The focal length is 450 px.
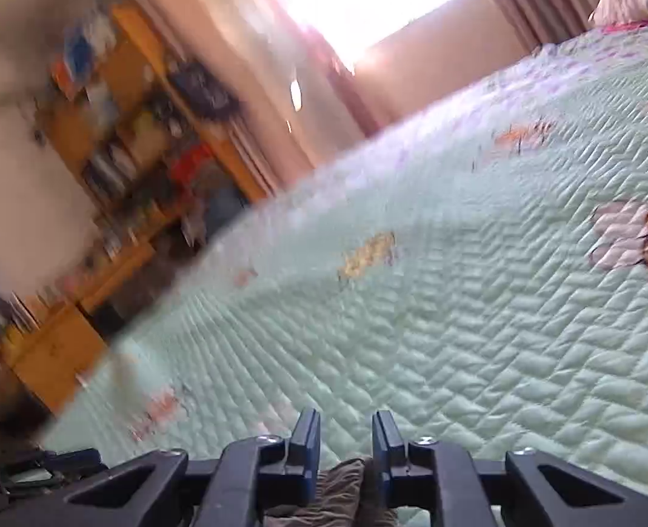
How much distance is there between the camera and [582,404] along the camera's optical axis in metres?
0.183

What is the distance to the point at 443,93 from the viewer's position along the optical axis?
7.502ft

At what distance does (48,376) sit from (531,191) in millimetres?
1764

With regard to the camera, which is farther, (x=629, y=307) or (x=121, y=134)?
(x=121, y=134)

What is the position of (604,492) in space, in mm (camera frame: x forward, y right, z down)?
(60, 49, 39)

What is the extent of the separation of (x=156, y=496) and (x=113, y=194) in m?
2.952

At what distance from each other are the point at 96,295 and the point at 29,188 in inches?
43.26

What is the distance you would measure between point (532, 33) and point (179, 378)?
2.290 meters

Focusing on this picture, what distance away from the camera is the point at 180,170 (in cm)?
244.8

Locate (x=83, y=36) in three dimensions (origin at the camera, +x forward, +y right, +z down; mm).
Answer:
(2194, -1444, -1396)

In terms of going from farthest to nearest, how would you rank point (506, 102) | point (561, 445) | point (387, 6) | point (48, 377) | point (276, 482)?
point (387, 6) → point (48, 377) → point (506, 102) → point (561, 445) → point (276, 482)

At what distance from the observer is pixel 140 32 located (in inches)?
87.96

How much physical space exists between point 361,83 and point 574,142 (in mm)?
2075

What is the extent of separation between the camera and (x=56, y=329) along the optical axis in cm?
161.9

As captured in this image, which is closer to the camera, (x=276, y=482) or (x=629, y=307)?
(x=276, y=482)

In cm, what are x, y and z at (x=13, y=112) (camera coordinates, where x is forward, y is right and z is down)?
(238.5, -207.1, -106.6)

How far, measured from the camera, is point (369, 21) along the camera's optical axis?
2.254 metres

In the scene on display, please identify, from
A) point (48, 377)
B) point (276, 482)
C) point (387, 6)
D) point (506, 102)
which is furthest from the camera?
point (387, 6)

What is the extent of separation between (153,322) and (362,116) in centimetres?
169.6

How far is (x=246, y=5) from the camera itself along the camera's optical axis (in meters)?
2.253

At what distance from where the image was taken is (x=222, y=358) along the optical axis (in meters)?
0.569

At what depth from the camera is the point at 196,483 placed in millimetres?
80

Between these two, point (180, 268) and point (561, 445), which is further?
point (180, 268)
